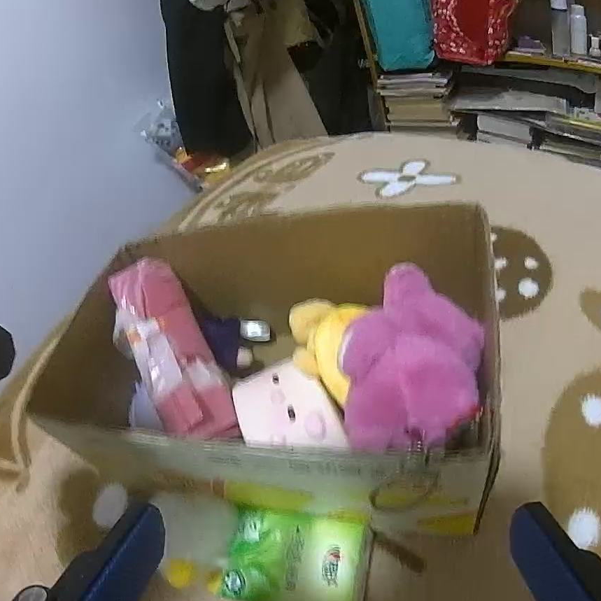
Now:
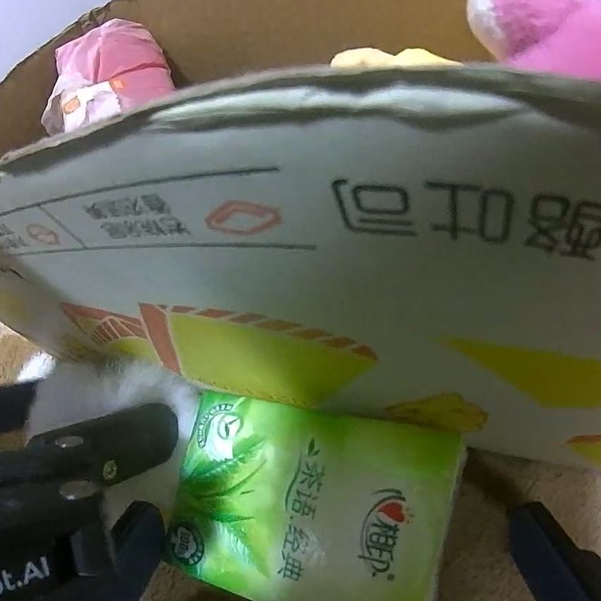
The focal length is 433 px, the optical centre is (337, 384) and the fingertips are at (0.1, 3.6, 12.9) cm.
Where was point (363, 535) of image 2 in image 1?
[322, 567]
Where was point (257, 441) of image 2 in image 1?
[271, 530]
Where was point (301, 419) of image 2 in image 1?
[291, 518]
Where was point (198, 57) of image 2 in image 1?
[200, 280]
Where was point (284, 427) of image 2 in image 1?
[283, 523]
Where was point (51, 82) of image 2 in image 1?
[111, 308]
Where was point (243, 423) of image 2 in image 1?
[262, 522]
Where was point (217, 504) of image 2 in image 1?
[251, 560]
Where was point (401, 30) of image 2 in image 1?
[332, 281]
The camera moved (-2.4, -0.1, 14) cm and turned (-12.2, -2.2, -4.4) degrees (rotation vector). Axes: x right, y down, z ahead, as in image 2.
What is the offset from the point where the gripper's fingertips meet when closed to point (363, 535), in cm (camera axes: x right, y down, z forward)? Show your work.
Same point in image 1: (322, 567)
Lens distortion: too large to triangulate
Estimated depth ≈ 9.8 cm
Right of the camera ≈ 0.6 cm
Down from the camera ≈ 3.6 cm
From the fingertips = (right, down, depth) − fingertips = (0.6, 3.6, 9.8) − (0.1, 3.6, 12.9) = (0.5, 0.0, -3.1) cm
Between the fingers? maybe
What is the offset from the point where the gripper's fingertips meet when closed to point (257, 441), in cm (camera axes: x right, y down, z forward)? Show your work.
Same point in image 1: (271, 530)
Lens distortion: too large to triangulate
Estimated depth ≈ 11.2 cm
Right of the camera = (x − centre x) × depth / focal length = (257 − 337) × 11.2 / 433 = -2.1 cm
Down from the camera = (y − centre y) × depth / focal length = (441 − 384) × 11.2 / 433 = 1.5 cm
From the fingertips = (right, down, depth) − fingertips = (-2.1, 1.5, 11.2) − (0.1, 3.6, 12.9) = (-2.2, -2.1, -1.7) cm
Between the fingers? no
